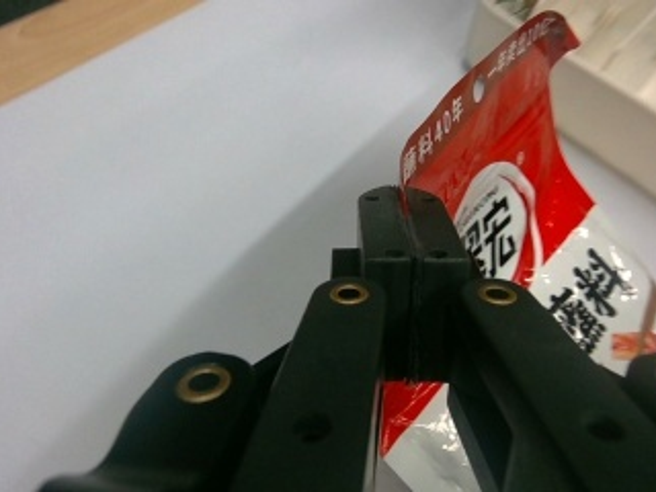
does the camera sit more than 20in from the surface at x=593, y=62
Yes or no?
No.
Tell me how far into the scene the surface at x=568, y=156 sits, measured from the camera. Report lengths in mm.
259mm.
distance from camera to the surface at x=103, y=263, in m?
0.203m.
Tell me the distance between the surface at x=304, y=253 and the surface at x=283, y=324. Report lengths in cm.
3.6cm.
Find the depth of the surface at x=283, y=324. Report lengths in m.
0.197m.
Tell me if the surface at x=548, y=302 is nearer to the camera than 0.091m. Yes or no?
No.
